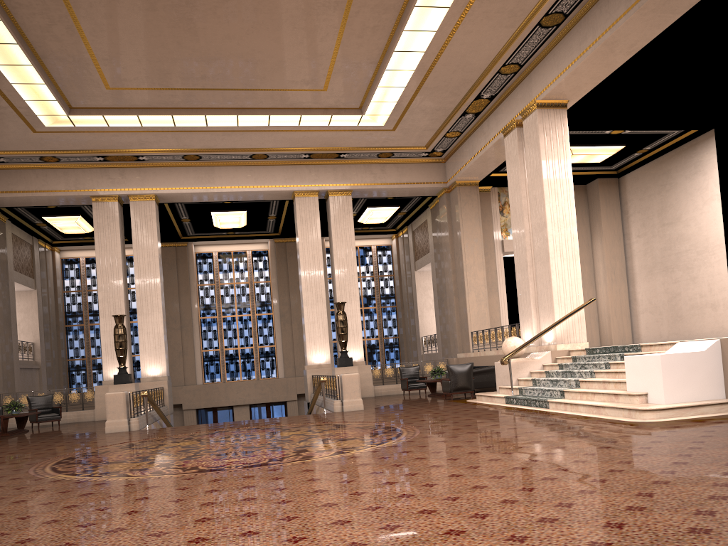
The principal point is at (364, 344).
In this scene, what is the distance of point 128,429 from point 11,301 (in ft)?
31.3

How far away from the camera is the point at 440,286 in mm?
21420

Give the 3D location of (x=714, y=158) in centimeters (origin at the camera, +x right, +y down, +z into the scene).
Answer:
(907, -483, 1619)

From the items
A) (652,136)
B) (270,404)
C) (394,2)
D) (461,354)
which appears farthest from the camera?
(270,404)

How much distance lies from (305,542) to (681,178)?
693 inches

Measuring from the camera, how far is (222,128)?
52.8 ft

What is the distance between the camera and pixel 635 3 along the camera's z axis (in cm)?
1014

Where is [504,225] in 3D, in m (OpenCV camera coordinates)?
(4.53, -3.84, 20.19)

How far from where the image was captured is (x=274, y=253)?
1003 inches

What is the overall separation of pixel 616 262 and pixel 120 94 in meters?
15.1

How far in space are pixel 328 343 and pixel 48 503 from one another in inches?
539

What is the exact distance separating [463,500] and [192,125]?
46.4 feet

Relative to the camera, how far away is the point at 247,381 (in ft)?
80.9

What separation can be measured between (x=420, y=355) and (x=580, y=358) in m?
12.4

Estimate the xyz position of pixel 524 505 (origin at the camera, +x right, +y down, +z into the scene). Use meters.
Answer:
(1.03, 1.03, 4.04)

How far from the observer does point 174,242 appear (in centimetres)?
2458

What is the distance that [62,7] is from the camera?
35.0 feet

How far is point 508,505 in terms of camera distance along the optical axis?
13.3 ft

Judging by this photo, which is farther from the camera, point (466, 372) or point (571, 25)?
point (466, 372)

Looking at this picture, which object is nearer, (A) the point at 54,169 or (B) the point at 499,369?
(B) the point at 499,369

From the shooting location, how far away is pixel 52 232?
72.7 feet

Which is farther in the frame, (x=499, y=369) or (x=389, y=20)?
(x=499, y=369)

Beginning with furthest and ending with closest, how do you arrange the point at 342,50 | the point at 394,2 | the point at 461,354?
the point at 461,354 → the point at 342,50 → the point at 394,2
